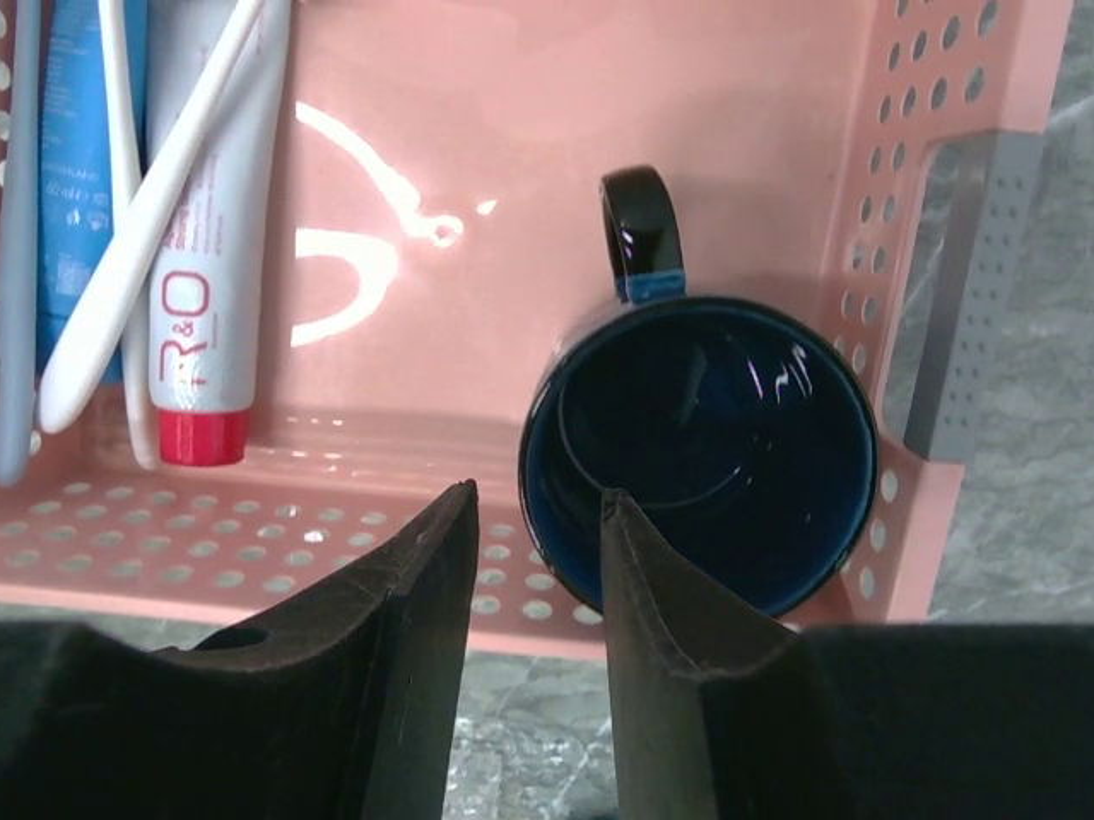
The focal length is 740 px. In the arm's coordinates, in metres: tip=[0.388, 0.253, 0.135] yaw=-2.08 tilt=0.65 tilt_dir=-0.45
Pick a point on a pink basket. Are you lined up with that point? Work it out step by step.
Pink basket: at (467, 106)
Spot straight below the gripper: (548, 449)
Offset right in the image ≈ -0.032 m
Offset up in the image ≈ 0.093 m
Image right, in the arm's axes = (cos(yaw), sin(yaw)) = (cos(-2.08), sin(-2.08)) = (-0.487, -0.873)
Image up, in the arm's axes = (-sin(yaw), cos(yaw)) = (0.873, -0.487)
Move = offset right · image right + offset up · image up = -0.032 · (-0.487, -0.873) + 0.093 · (0.873, -0.487) = (0.097, -0.017) m
Goal = tip + move = (0.388, 0.253) + (0.097, -0.017) = (0.485, 0.236) m
Length of the move = √(0.097² + (-0.017)²) = 0.098 m
Lined up (within 0.02 m)? 0.098 ≥ 0.02, so no
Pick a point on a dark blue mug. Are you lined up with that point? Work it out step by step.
Dark blue mug: at (698, 410)
Spot straight below the gripper: (548, 449)
Offset right in the image ≈ 0.047 m
Offset up in the image ≈ -0.008 m (measured parallel to the ground, though from here the point appears above the landing spot)
Image right, in the arm's axes = (cos(yaw), sin(yaw)) = (cos(-2.08), sin(-2.08)) = (-0.487, -0.873)
Image up, in the arm's axes = (-sin(yaw), cos(yaw)) = (0.873, -0.487)
Move = offset right · image right + offset up · image up = 0.047 · (-0.487, -0.873) + (-0.008) · (0.873, -0.487) = (-0.030, -0.037) m
Goal = tip + move = (0.388, 0.253) + (-0.030, -0.037) = (0.358, 0.216) m
Length of the move = √((-0.030)² + (-0.037)²) = 0.048 m
Lined up (within 0.02 m)? 0.048 ≥ 0.02, so no
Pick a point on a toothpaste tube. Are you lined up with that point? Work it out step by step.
Toothpaste tube: at (211, 255)
Spot straight below the gripper: (548, 449)
Offset right in the image ≈ -0.110 m
Offset up in the image ≈ 0.046 m
Image right, in the arm's axes = (cos(yaw), sin(yaw)) = (cos(-2.08), sin(-2.08)) = (-0.487, -0.873)
Image up, in the arm's axes = (-sin(yaw), cos(yaw)) = (0.873, -0.487)
Move = offset right · image right + offset up · image up = -0.110 · (-0.487, -0.873) + 0.046 · (0.873, -0.487) = (0.094, 0.074) m
Goal = tip + move = (0.388, 0.253) + (0.094, 0.074) = (0.482, 0.327) m
Length of the move = √(0.094² + 0.074²) = 0.120 m
Lined up (within 0.02 m)? 0.120 ≥ 0.02, so no
